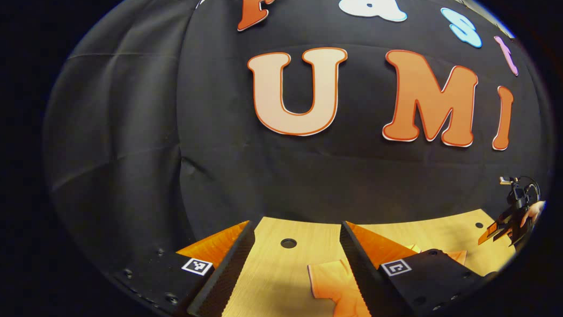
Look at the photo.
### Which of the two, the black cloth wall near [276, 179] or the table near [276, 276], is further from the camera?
black cloth wall

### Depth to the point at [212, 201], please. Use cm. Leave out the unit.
63.5

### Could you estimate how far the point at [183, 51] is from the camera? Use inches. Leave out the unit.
19.0

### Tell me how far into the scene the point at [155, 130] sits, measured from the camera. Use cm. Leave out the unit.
47.5

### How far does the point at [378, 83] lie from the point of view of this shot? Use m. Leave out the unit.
0.379

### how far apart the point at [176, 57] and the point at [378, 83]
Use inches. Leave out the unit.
29.1

